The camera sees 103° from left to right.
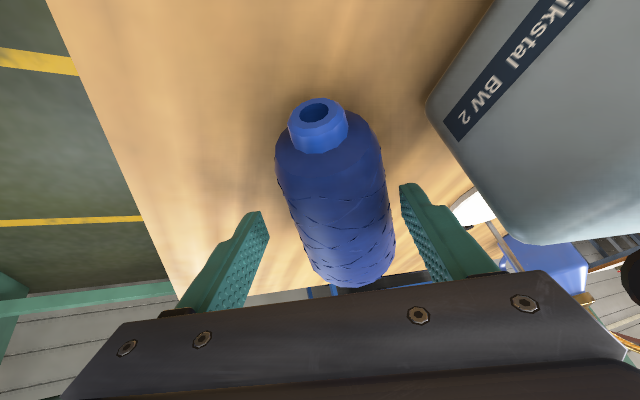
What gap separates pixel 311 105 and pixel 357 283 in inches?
4.53

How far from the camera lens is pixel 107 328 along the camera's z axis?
6.261ft

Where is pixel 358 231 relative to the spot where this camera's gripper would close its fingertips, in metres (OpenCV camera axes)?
(0.013, 0.008, -0.028)

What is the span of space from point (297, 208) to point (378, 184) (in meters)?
0.038

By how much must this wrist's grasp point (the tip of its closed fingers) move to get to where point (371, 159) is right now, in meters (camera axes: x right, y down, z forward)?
(0.015, -0.024, -0.049)

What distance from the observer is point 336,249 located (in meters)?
0.134

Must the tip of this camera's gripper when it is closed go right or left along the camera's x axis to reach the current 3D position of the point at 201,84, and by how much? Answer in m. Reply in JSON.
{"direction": "left", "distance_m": 0.053}

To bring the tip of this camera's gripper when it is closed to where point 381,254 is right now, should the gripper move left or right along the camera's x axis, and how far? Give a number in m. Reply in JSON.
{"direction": "right", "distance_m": 0.031}

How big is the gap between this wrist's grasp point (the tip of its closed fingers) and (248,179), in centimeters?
5.3

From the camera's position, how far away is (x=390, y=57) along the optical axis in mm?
110

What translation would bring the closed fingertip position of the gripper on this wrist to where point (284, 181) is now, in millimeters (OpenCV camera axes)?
(-21, -15, -44)

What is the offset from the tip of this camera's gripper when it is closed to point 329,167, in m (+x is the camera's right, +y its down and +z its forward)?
(-0.002, -0.020, -0.054)

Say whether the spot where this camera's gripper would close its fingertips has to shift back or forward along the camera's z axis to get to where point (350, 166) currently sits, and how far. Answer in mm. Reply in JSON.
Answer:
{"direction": "back", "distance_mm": 54}

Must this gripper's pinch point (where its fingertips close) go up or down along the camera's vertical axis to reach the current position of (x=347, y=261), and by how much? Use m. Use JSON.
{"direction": "down", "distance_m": 0.027}

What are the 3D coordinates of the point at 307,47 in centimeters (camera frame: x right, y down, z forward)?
(-0.5, -5.9, 9.9)

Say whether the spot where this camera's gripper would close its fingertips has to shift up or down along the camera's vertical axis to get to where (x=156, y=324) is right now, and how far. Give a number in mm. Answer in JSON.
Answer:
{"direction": "down", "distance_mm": 26}

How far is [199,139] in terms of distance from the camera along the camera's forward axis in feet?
0.400

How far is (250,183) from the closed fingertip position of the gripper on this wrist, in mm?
52

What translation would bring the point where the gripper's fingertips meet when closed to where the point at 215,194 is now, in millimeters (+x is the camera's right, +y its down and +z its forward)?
(-70, -11, 5)

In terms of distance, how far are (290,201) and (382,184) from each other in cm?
4.4
